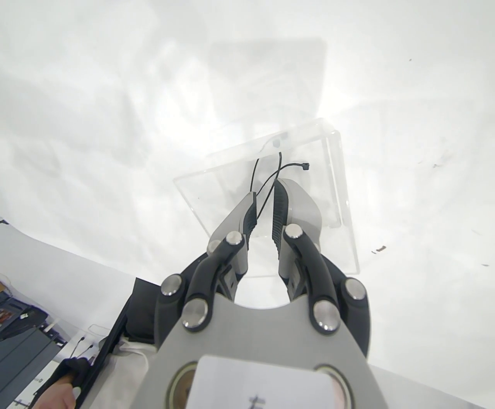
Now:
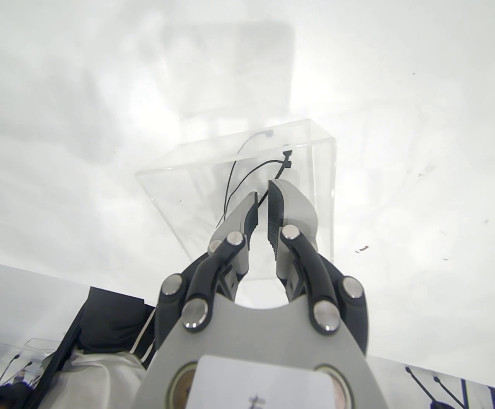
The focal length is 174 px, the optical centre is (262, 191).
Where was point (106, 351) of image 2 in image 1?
[146, 341]
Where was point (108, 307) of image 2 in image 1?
[149, 300]
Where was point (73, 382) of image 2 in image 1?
[120, 365]
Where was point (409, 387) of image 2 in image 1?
out of view
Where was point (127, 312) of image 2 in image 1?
hidden
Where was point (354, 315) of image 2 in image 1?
on the gripper
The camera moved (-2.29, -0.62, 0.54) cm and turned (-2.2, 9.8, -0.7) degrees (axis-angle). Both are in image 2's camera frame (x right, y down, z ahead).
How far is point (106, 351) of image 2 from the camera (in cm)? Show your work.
Match in image 1: (146, 341)
Lens distortion: small
Corrected for the turn = (146, 341) rotated by (2.2, -9.8, 0.7) degrees = (100, 348)
Shift in x = 100 - 106 = -6 px, too small to triangulate
Depth by eye: about 60.5 cm
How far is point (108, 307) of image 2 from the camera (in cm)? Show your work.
Match in image 1: (149, 300)
Lens distortion: small
Corrected for the turn = (149, 300) rotated by (2.2, -9.8, 0.7) degrees = (103, 304)
Shift in x = 103 - 108 = -5 px, too small to triangulate
Depth by eye: about 62.0 cm
